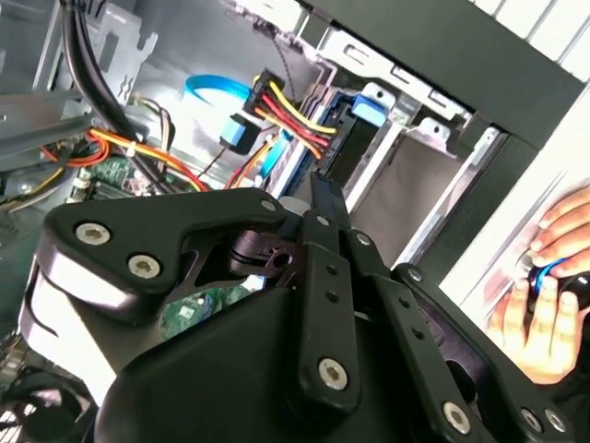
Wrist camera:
**Judging from the image, how far is the surface at [514, 315] from the surface at [133, 190] in mm?**
414 millimeters

**How far does the camera sit from the surface at [514, 315] in mm?**
394 millimeters

**Can you tell how far the surface at [402, 168] is from the camera in mm?**
307 millimeters

**Checking: how far is the surface at [360, 88] from my camera right now in mm?**
187 millimeters

**The surface at [289, 43] closer than 760 millimeters to the lens? Reply YES or NO.**
YES

**How far is the surface at [133, 190] from me, looking through this camera in mm?**
331 millimeters

**What's the distance between the surface at [402, 168] and the surface at [289, 43] in mm?**
144 millimeters

**Camera-to-surface at [535, 191] range in mm?**
381 millimeters

